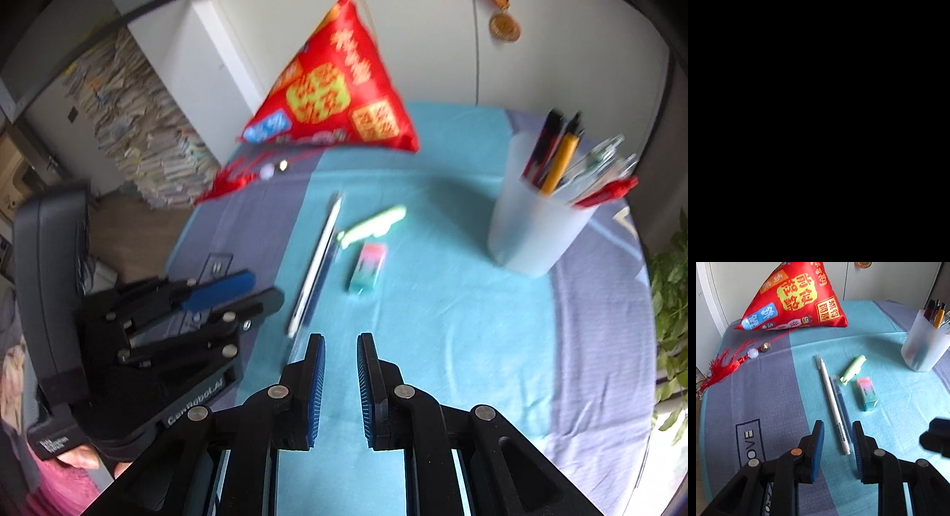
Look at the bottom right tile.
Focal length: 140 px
Q1. Which of these is closer to the viewer: the pink-green eraser at column 867, row 393 or the red tassel at column 727, row 367? Reply in plain English.
A1. the pink-green eraser

Q2. I'm wondering how far the table at column 909, row 414 is from the red tassel at column 727, row 367. Reply in plain English.
A2. About 303mm, straight-line.

Q3. Find the depth of the white pen at column 831, row 400. Reply in plain English.
A3. Roughly 183mm from the viewpoint.

Q4. Report the point-to-point distance between the pink-green eraser at column 867, row 393 and the red triangular cushion at column 797, row 295. Reply in plain English.
A4. About 181mm.

Q5. Estimate the camera's range to the green whale-shaped highlighter at column 853, row 370. Reply in plain English.
A5. I'd estimate 202mm.

Q6. Could you estimate how far the spot at pixel column 784, row 314 is from the camera? Reply in plain English.
A6. Approximately 201mm.

Q7. Which is closer to where the photo was taken from, the table at column 909, row 414 or the spot at pixel column 880, row 380? Reply in plain English.
A7. Going with the table at column 909, row 414.

